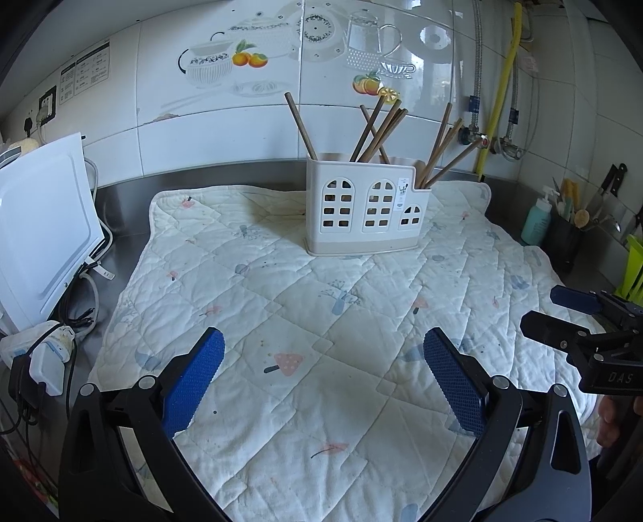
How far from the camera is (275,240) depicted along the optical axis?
0.404 m

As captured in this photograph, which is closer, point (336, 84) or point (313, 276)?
point (313, 276)

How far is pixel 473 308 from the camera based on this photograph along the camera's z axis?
0.283 meters

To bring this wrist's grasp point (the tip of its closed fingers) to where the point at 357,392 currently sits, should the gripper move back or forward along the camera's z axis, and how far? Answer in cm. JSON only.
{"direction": "forward", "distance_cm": 6.4}

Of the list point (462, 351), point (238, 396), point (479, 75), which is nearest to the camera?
point (238, 396)

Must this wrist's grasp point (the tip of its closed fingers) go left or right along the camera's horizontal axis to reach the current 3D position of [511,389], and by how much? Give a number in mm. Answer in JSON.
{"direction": "right", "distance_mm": 62}

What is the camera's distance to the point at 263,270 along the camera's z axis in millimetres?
335

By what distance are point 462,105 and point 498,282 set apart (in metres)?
0.410

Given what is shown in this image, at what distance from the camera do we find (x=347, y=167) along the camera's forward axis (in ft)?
0.992

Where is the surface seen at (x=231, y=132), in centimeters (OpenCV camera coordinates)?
(-17.3, -23.7, 39.5)

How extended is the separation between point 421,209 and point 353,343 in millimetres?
246

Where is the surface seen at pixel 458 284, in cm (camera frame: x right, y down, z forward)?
(19.9, 3.6, 32.8)

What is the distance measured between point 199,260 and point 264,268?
110 millimetres

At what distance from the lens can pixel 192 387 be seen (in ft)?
0.226

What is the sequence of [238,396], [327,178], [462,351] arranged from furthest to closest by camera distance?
[327,178] → [462,351] → [238,396]

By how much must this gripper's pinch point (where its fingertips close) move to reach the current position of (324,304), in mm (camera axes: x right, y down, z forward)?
(1, 18, 155)

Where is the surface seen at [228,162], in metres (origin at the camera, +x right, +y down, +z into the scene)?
(-0.183, -0.187, 0.425)

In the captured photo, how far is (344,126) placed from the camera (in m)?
0.431

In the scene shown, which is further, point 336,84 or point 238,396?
point 336,84

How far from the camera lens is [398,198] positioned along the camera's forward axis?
13.46 inches

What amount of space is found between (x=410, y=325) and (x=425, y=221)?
31.0 cm

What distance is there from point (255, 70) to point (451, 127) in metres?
0.434

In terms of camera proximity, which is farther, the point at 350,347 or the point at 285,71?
the point at 285,71

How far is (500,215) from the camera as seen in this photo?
0.592 meters

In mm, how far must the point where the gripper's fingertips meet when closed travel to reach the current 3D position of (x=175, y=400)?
87

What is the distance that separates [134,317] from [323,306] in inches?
9.47

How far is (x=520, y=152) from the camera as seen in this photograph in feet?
1.387
